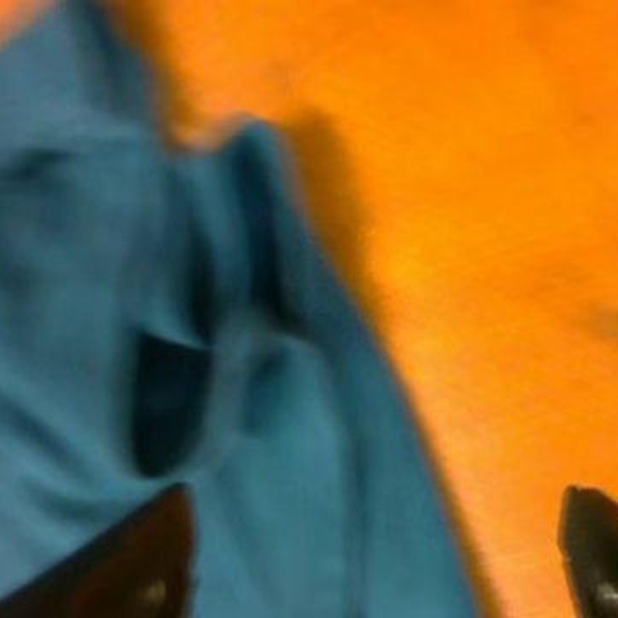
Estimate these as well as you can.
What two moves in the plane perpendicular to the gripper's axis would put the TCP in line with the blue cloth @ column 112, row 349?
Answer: left: 10.2 centimeters, down: 2.7 centimeters
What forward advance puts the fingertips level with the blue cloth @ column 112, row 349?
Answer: 10.5 centimeters
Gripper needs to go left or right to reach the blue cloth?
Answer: left
